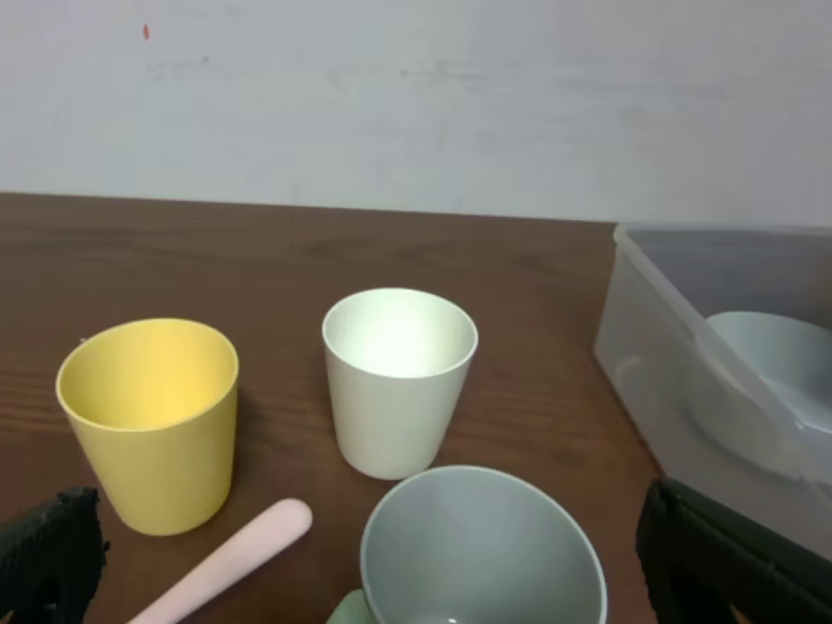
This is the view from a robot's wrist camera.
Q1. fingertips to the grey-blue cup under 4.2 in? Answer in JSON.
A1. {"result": false}

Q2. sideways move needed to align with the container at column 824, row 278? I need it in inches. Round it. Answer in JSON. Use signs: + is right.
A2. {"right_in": 12}

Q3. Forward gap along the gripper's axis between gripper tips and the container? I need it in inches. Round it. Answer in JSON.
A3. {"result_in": 11}

